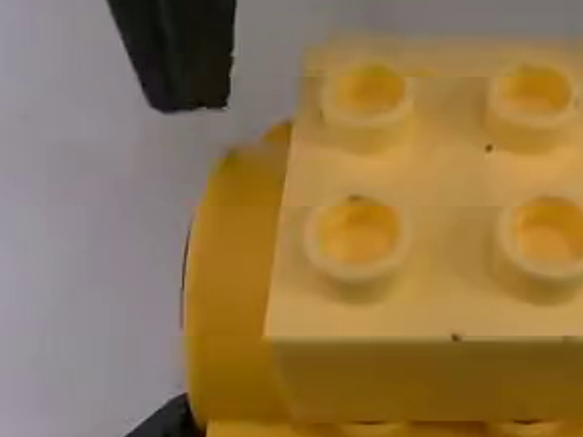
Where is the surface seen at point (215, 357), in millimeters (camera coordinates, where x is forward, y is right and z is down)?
(87, -7, 14)

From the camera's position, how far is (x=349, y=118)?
0.08 m

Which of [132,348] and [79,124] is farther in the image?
[79,124]

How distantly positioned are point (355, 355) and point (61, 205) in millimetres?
72

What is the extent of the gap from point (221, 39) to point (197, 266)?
2.7 cm

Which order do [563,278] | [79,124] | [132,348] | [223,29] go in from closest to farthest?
[563,278], [223,29], [132,348], [79,124]

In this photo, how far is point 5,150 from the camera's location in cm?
13.7

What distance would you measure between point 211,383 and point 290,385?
0.042 feet

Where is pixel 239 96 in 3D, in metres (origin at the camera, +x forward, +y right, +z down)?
(0.136, -0.008, -0.021)

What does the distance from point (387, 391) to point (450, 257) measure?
0.01 m

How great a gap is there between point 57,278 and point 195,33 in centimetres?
5.2

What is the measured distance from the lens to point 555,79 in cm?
7.9

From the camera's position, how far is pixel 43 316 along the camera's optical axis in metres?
0.12

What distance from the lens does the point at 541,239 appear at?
0.235 feet

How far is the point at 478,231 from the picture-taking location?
0.241ft

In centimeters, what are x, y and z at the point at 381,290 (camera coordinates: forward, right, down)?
(7.1, 0.8, 0.6)

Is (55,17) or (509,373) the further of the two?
(55,17)

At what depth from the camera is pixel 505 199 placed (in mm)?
75

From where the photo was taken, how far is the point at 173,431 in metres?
0.09

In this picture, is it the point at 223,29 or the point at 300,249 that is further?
the point at 223,29

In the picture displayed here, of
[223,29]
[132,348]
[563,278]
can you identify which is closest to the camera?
[563,278]

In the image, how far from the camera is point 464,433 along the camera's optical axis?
82 mm
